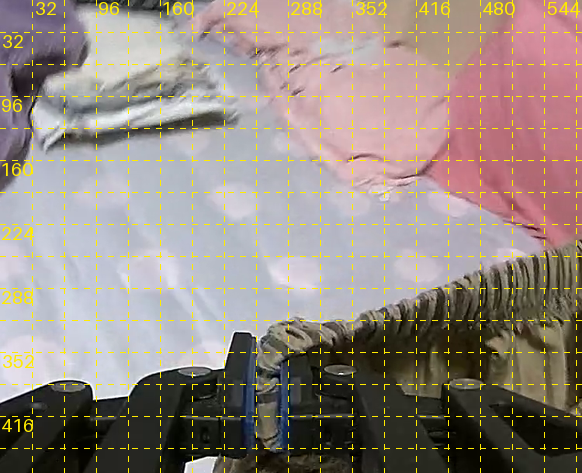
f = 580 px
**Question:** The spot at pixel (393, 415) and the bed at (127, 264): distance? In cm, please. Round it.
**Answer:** 59

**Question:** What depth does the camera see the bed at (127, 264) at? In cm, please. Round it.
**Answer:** 64

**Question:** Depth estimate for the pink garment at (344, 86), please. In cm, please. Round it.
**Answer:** 95

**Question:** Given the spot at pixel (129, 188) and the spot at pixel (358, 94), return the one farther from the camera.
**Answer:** spot at pixel (358, 94)

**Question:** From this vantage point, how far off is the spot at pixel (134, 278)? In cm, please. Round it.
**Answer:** 63

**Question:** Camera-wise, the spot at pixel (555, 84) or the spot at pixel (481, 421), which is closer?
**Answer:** spot at pixel (481, 421)

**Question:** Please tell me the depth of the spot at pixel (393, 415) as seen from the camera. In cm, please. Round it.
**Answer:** 9

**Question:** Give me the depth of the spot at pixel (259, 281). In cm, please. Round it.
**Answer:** 68

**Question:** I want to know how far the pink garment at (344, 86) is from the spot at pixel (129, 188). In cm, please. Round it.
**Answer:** 41

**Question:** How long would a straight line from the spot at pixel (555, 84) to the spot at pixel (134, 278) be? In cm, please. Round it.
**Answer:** 68

